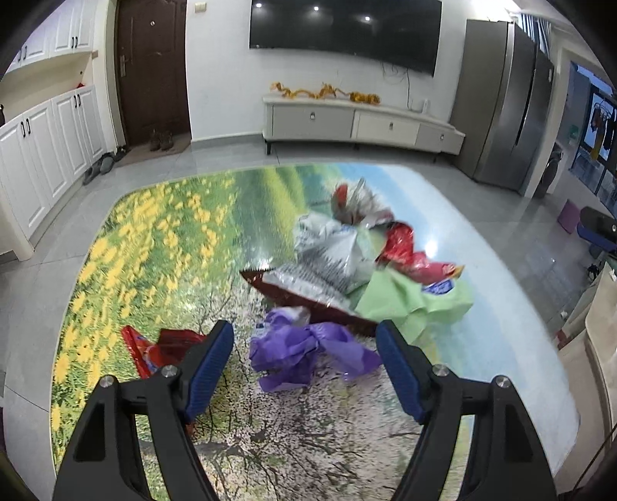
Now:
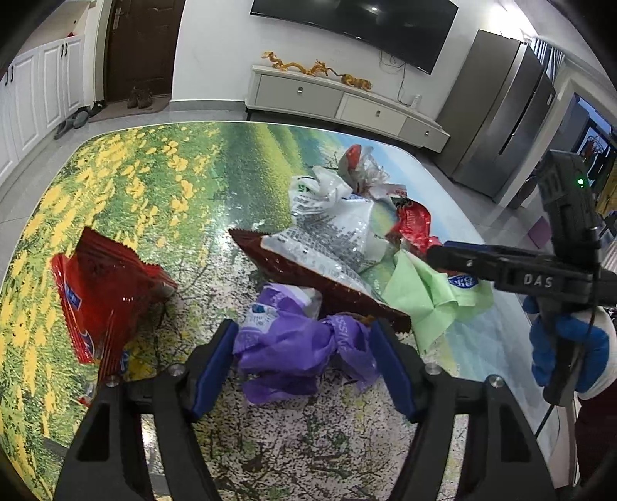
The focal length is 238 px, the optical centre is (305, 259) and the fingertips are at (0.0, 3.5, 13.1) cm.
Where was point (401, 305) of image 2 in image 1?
[374, 314]
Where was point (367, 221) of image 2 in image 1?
[350, 250]
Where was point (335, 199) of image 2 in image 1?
[325, 235]
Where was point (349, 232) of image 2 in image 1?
[337, 260]
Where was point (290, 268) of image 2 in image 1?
[284, 294]
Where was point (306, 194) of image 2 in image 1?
[306, 232]
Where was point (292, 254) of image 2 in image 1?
[284, 284]
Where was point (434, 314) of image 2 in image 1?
[409, 319]
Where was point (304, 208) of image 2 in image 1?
[303, 244]
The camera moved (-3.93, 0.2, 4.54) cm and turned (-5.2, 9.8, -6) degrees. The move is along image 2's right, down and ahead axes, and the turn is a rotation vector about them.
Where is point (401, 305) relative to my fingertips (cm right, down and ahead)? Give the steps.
Match in image 1: (374, 314)
Lens distortion: small
Without the rotation = (374, 314) rotated by (5.2, -9.8, 6) degrees = (326, 295)
Disparity in x = 326 − 401 = -75 px
Pixels from centre = 326 − 305 = 21 px
Depth = (focal length × move right − pixels from centre × move ahead) / disparity = (238 × (-3.93) − 21 × 4.54) / (-75) = (-935.34 − 95.34) / (-75) = -1030.68 / (-75) = 13.7 cm
Right of the camera ≈ 6.0 cm
Down from the camera ≈ 2.8 cm
From the fingertips = (right, down, depth) − fingertips = (6.0, 2.8, 13.7) − (0.0, 3.5, 13.1) = (6.0, -0.7, 0.6) cm
Between the fingers? no
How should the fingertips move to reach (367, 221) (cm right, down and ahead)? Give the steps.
Match in image 1: (350, 250)
Lens distortion: small
Without the rotation = (350, 250) rotated by (5.2, -9.8, 6) degrees = (311, 231)
Disparity in x = 311 − 367 = -56 px
Pixels from centre = 311 − 305 = 6 px
Depth = (focal length × move right − pixels from centre × move ahead) / disparity = (238 × (-3.93) − 6 × 4.54) / (-56) = (-935.34 − 27.24) / (-56) = -962.58 / (-56) = 17.2 cm
Right of the camera ≈ 4.6 cm
Down from the camera ≈ -2.9 cm
From the fingertips = (right, down, depth) − fingertips = (4.6, -2.9, 17.2) − (0.0, 3.5, 13.1) = (4.6, -6.4, 4.1) cm
Between the fingers? no
